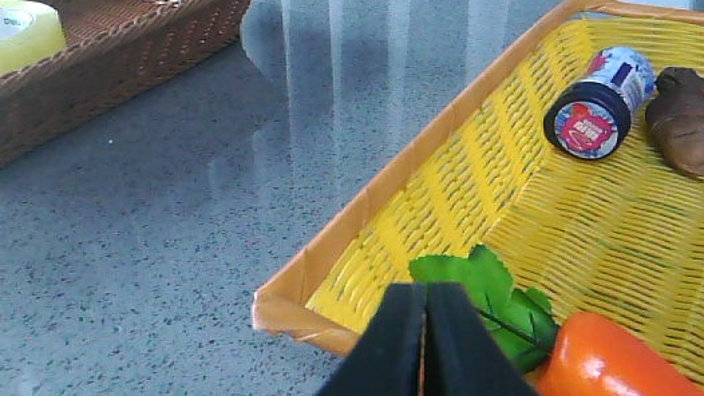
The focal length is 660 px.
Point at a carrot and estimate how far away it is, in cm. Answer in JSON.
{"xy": [605, 380], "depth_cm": 22.9}
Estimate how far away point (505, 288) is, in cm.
26.3
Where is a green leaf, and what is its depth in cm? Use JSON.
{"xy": [515, 313], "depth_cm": 26.3}
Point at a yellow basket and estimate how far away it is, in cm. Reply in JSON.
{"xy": [703, 266], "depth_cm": 34.3}
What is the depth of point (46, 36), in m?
0.458
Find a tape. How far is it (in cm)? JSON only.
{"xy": [31, 28], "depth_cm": 45.3}
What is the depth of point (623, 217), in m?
0.375
